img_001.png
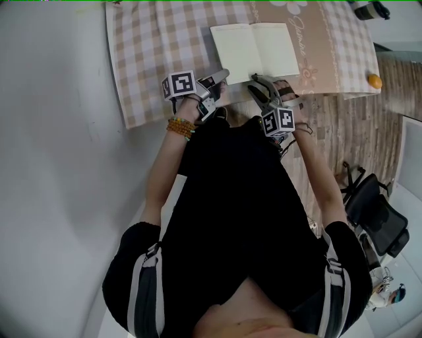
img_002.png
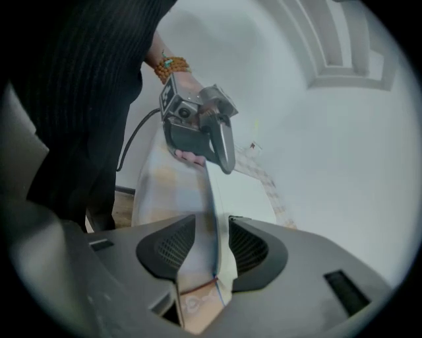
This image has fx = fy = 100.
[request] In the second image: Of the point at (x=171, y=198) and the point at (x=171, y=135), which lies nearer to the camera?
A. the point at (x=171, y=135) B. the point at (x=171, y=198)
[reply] B.
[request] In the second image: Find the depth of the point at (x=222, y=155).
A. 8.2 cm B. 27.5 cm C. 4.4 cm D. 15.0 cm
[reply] D.
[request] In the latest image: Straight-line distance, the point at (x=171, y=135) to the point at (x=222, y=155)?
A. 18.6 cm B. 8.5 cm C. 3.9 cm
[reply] B.
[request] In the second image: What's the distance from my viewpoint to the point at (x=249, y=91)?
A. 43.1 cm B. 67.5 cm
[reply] A.
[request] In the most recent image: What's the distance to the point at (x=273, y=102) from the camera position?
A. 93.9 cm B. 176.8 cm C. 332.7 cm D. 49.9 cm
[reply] D.
